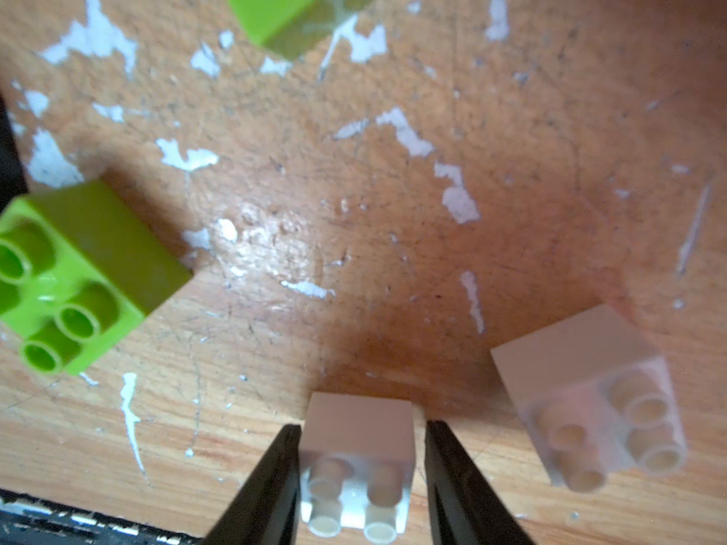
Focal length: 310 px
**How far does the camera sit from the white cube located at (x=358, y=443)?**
3.3 inches

